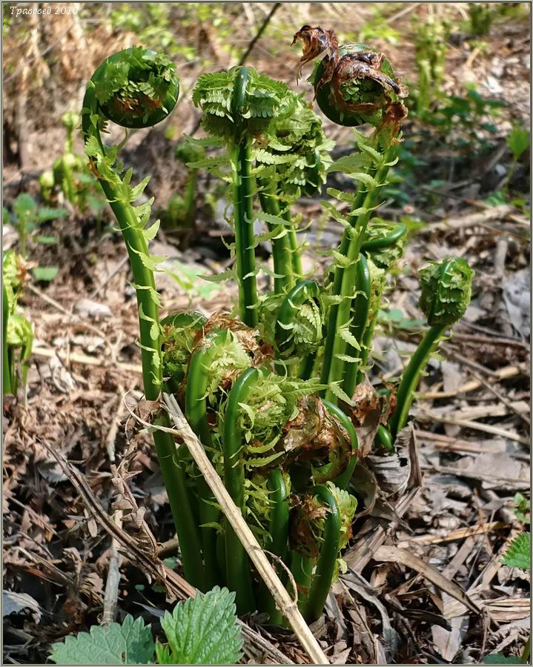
Question: Guess how far the crosier of fern at (187, 199) is from the lens.
1. 60.9 centimeters
2. 134.8 centimeters
3. 41.0 centimeters
4. 90.6 centimeters
Answer: 4. 90.6 centimeters

Question: 80 centimeters: is the young fern shoot at (141, 106) farther than that from the camera?
1. Yes
2. No
Answer: 2. No

Question: I want to know how far the clump of fern stems at (269, 336) is from the camera.
1. 23.5 centimeters
2. 97.4 centimeters
3. 198.4 centimeters
4. 47.8 centimeters
Answer: 4. 47.8 centimeters

